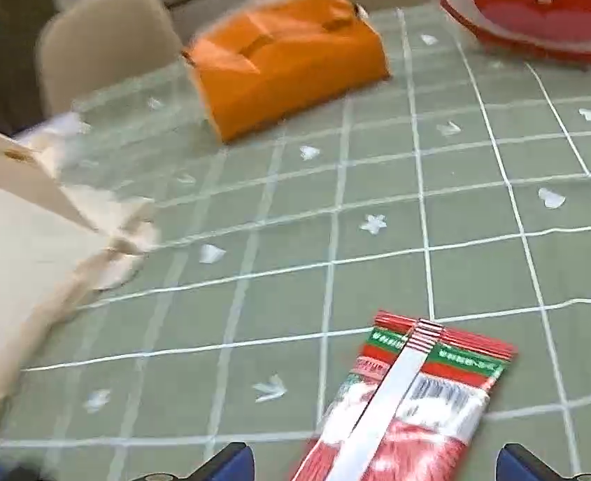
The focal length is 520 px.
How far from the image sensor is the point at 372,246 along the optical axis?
0.276 metres

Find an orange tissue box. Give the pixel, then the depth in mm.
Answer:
(291, 59), 400 mm

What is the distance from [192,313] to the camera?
28.3 centimetres

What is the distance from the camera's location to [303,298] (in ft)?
0.866

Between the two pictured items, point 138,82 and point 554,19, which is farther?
point 138,82

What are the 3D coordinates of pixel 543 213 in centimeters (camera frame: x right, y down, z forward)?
(13.0, -1.8, 25.6)

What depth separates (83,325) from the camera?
309 millimetres

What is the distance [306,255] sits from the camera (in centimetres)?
28.8

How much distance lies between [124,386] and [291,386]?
0.097 m

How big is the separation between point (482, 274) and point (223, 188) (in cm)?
20.2

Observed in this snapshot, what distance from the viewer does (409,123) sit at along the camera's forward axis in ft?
1.194

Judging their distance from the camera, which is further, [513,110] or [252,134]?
[252,134]

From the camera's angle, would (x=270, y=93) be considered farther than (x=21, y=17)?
No

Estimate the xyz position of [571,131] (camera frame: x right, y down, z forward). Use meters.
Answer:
(0.175, -0.077, 0.303)

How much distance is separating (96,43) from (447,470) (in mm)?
1282

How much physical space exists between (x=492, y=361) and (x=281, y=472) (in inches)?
3.83

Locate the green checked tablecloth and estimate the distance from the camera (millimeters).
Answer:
[437, 192], 295 millimeters

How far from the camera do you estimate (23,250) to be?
31.1 centimetres

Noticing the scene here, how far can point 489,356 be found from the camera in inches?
7.80
